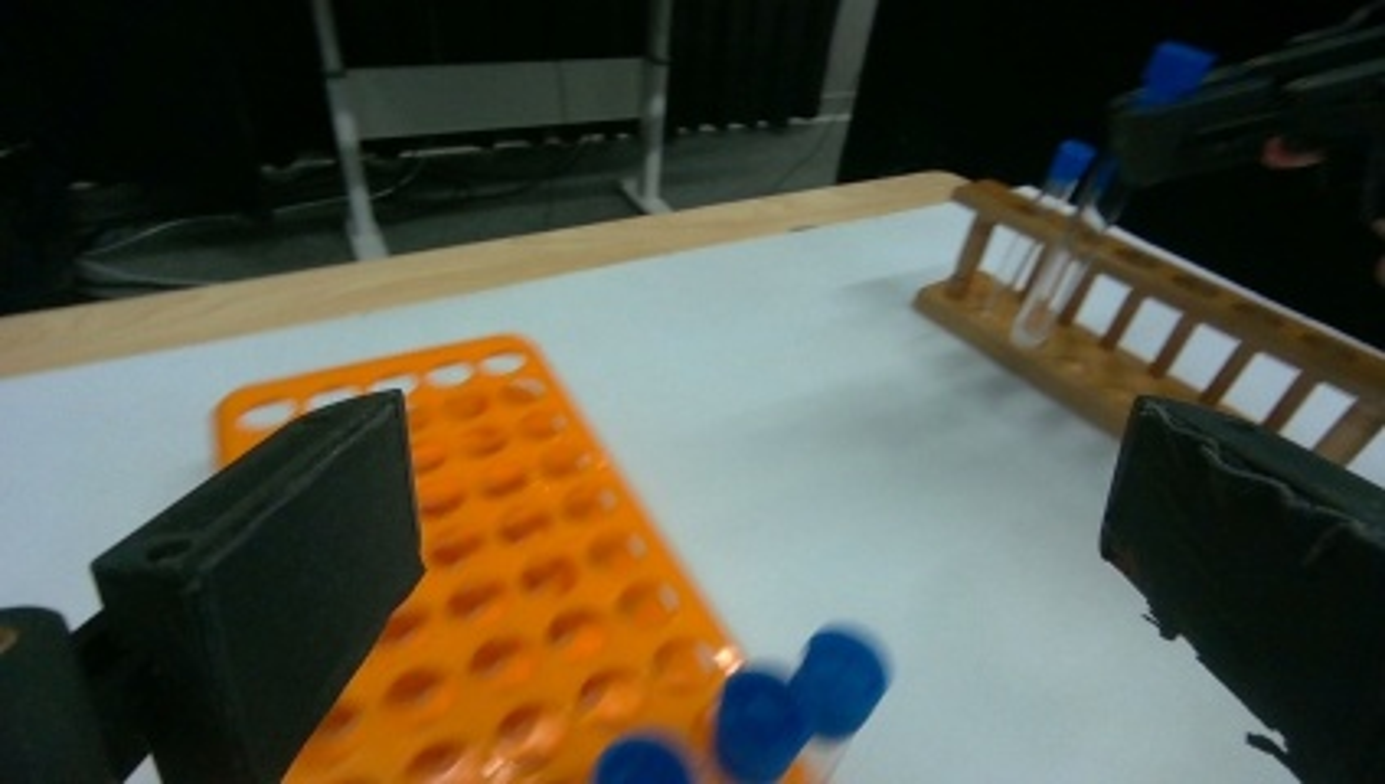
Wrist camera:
Q1. The blue cap at pixel [837, 684] — how wide is it in reality? Tell me briefly.
A1. 1.5 centimetres or so.

Q2. How far from the camera would you say the blue cap at pixel [837, 684] is? Tell me briefly.
A2. Depth: 12.8 centimetres.

